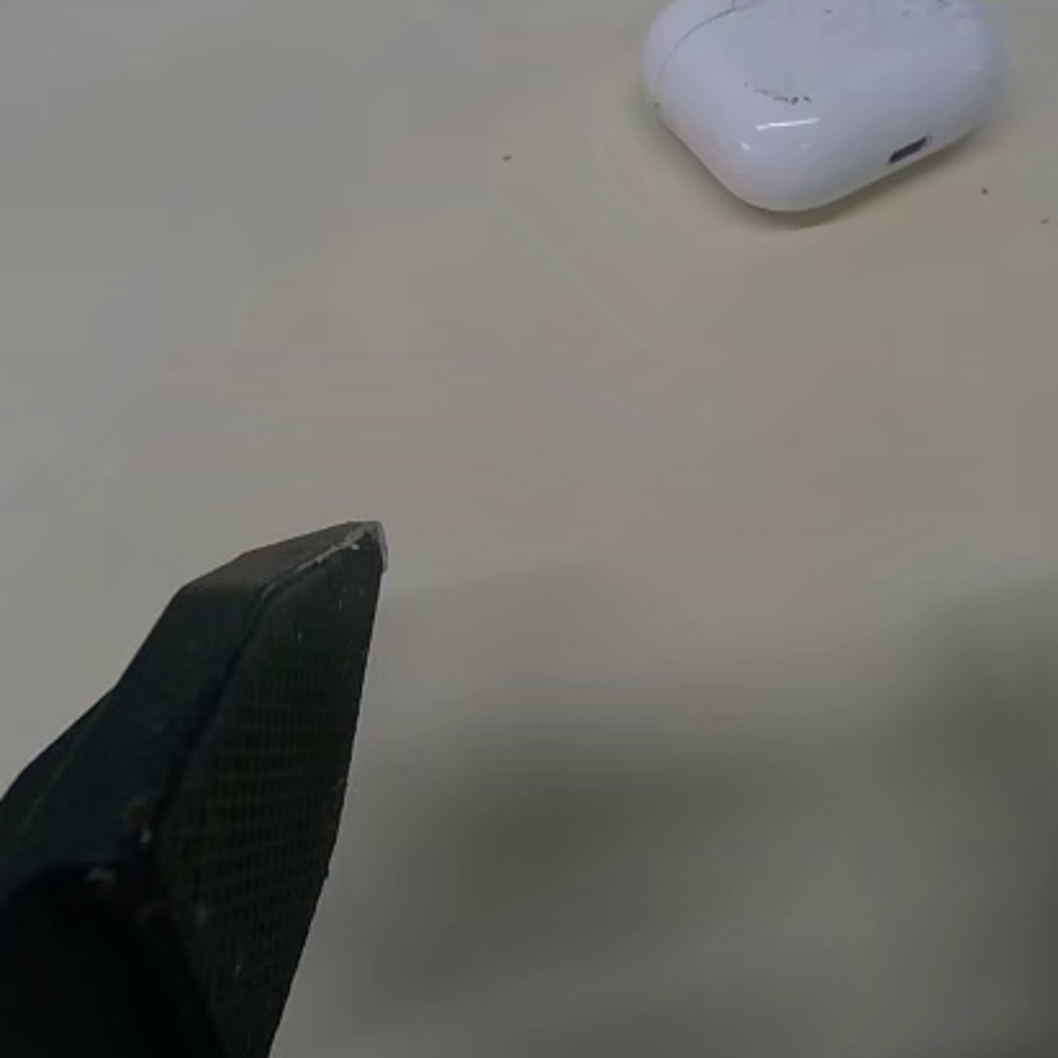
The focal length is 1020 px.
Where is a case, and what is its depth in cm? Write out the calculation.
Pixel: (828, 62)
Opposite edges: (676, 138), (965, 0)
Size in the image = √((965 - 676)² + (138 - 0)²) = 320 px
Actual size ≈ 4.9 cm
Distance from the camera = focal length · actual size / size in the image = 1020 · 4.9 / 320 = 15.6 cm
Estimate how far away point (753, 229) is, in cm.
16.1
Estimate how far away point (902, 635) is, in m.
0.118
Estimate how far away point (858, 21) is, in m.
0.155
